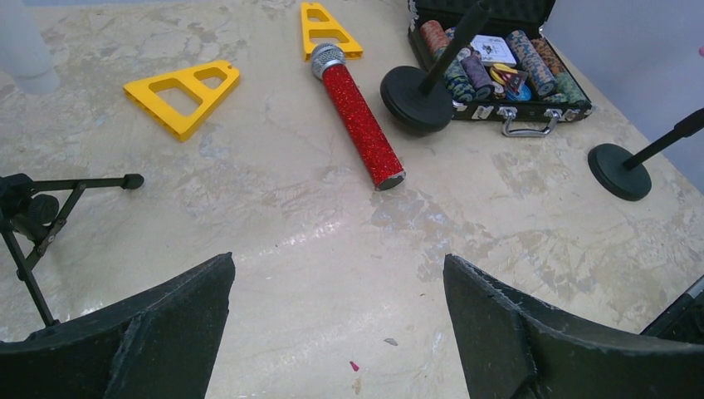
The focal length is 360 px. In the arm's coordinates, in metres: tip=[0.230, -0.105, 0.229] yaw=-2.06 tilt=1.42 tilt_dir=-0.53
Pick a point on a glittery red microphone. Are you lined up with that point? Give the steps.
Glittery red microphone: at (374, 150)
Going straight down, the gripper lands at: (288, 354)
Offset right in the image ≈ 0.077 m
Offset up in the image ≈ 0.230 m
Image right, in the arm's axes = (cos(yaw), sin(yaw)) = (cos(-2.06), sin(-2.06)) = (-0.470, -0.883)
Image up, in the arm's axes = (-sin(yaw), cos(yaw)) = (0.883, -0.470)
Move = offset right * image right + offset up * image up = 0.077 * (-0.470, -0.883) + 0.230 * (0.883, -0.470) = (0.167, -0.176) m
New position = tip + move = (0.230, -0.105) + (0.167, -0.176) = (0.397, -0.281) m
Distance to move = sqrt(0.167^2 + (-0.176)^2) = 0.243 m
Lined up (within 0.02 m)? 0.243 >= 0.02, so no
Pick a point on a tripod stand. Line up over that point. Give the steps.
Tripod stand: at (32, 216)
Going straight down, the gripper lands at: (288, 354)
Offset right in the image ≈ -0.198 m
Offset up in the image ≈ 0.069 m
Image right, in the arm's axes = (cos(yaw), sin(yaw)) = (cos(-2.06), sin(-2.06)) = (-0.470, -0.883)
Image up, in the arm's axes = (-sin(yaw), cos(yaw)) = (0.883, -0.470)
Move = offset right * image right + offset up * image up = -0.198 * (-0.470, -0.883) + 0.069 * (0.883, -0.470) = (0.154, 0.142) m
New position = tip + move = (0.230, -0.105) + (0.154, 0.142) = (0.384, 0.037) m
Distance to move = sqrt(0.154^2 + 0.142^2) = 0.209 m
Lined up to begin with (within 0.02 m)? 0.209 >= 0.02, so no
